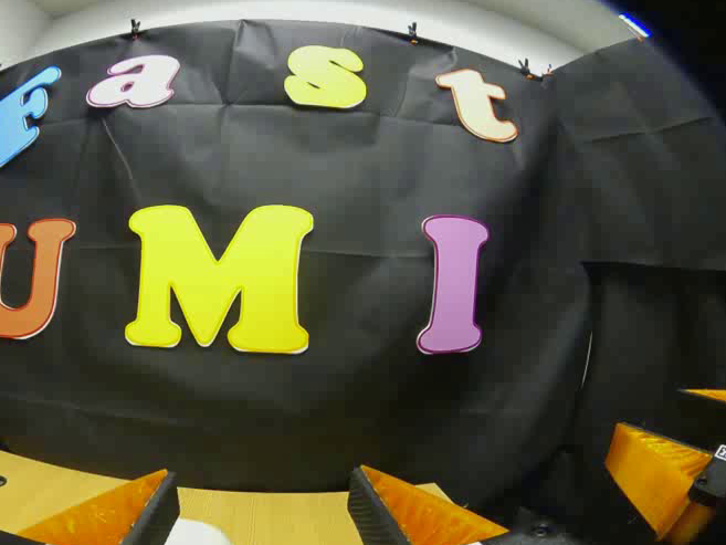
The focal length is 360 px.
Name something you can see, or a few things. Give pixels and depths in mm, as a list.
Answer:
- wooden table (284,542): 336 mm

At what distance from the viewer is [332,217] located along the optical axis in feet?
1.917

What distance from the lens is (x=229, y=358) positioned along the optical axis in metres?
0.500

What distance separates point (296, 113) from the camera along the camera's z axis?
60.6cm

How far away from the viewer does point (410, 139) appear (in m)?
0.673

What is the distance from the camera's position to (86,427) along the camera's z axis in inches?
15.79

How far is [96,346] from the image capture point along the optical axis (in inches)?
17.08

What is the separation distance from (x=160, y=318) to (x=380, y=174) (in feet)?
1.568

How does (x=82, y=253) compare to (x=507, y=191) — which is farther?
(x=507, y=191)

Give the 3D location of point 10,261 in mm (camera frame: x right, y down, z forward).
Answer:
(-621, -59, 394)

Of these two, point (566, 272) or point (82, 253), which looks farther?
point (566, 272)

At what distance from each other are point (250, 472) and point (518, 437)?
0.563m

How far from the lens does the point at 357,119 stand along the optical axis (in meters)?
0.644

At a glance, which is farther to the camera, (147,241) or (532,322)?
(532,322)

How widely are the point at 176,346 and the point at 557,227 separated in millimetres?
819

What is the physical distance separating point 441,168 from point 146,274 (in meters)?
0.593

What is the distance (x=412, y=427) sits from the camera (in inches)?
22.79

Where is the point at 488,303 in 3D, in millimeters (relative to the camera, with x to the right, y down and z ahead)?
(250, 59, 658)
